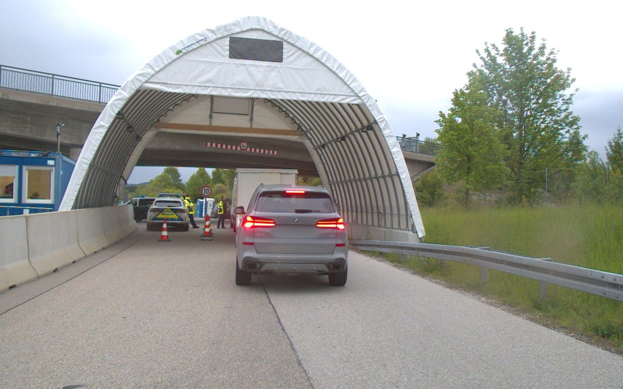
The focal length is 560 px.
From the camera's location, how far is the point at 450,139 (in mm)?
26800

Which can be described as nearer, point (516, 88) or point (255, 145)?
point (516, 88)

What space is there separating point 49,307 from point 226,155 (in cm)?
3763

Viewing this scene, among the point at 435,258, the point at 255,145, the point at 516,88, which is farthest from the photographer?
the point at 255,145

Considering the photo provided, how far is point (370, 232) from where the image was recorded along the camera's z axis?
2142 cm

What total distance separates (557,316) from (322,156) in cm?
1966

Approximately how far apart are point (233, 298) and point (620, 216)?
26.6 feet

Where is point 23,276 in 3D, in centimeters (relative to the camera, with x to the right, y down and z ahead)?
(-502, 136, 977)

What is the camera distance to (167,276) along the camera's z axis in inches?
427

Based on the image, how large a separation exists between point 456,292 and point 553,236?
11.8ft

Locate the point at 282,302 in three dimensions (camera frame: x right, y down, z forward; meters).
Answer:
(-0.43, 1.54, 8.34)

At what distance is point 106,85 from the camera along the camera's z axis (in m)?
32.0

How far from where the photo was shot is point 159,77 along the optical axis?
52.7 feet

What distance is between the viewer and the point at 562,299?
8647 millimetres

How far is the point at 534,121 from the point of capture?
3586cm

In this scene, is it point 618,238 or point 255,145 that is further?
point 255,145

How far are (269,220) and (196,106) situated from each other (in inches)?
712

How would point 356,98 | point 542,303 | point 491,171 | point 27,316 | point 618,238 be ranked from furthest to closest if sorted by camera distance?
1. point 491,171
2. point 356,98
3. point 618,238
4. point 542,303
5. point 27,316

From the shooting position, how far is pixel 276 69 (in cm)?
1686

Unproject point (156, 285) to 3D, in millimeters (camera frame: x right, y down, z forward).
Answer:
(-2751, 1525, 9913)

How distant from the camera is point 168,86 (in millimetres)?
16102

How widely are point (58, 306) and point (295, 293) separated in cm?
356

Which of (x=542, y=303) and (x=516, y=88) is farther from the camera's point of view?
(x=516, y=88)
